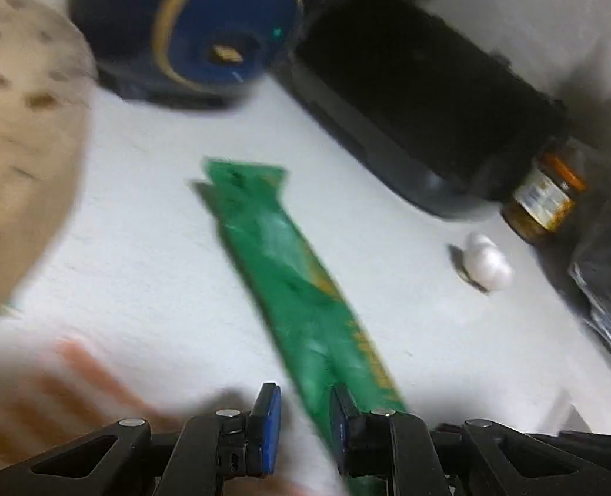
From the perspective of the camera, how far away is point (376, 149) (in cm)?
43.5

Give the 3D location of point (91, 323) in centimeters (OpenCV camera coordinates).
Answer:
(-9.5, 3.2, 17.6)

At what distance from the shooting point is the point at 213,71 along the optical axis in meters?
0.312

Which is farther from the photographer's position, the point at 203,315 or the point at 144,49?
the point at 144,49

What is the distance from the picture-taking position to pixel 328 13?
0.450 m

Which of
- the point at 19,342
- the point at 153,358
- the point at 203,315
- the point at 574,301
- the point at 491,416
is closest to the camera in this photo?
the point at 19,342

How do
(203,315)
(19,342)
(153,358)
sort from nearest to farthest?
(19,342) < (153,358) < (203,315)

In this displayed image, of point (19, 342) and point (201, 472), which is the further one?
point (19, 342)

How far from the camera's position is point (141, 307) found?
0.645 feet

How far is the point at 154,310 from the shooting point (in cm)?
19.9

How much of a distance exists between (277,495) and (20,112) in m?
0.211

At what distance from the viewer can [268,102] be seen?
1.503 ft

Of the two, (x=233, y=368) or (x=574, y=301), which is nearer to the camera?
(x=233, y=368)

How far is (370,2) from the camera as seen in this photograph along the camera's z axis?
1.340 ft

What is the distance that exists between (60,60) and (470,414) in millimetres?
343

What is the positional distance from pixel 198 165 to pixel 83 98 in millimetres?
118

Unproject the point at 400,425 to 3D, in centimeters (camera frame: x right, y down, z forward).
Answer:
(2.2, 4.0, 9.2)

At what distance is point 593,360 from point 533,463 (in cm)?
44.9

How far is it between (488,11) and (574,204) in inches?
13.48

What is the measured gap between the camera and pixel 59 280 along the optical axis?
182 millimetres

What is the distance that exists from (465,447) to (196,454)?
0.189 feet

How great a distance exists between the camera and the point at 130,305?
0.636 feet

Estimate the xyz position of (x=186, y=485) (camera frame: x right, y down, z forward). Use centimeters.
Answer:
(-2.1, 4.1, 6.6)
